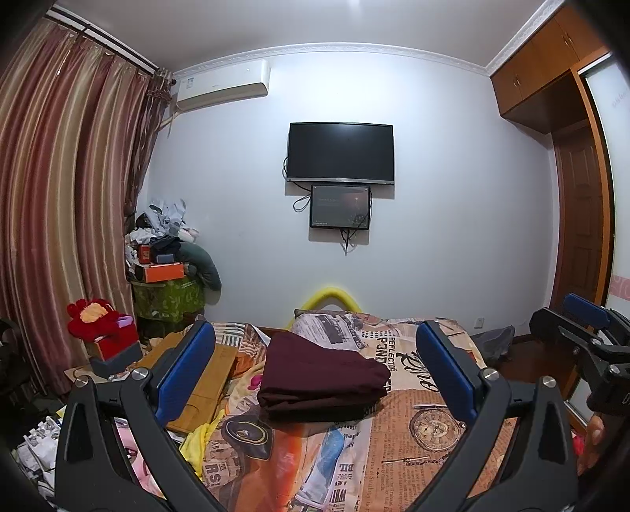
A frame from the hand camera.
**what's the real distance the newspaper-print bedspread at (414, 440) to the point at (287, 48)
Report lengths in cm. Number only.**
241

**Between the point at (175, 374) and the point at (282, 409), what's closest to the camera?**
point at (175, 374)

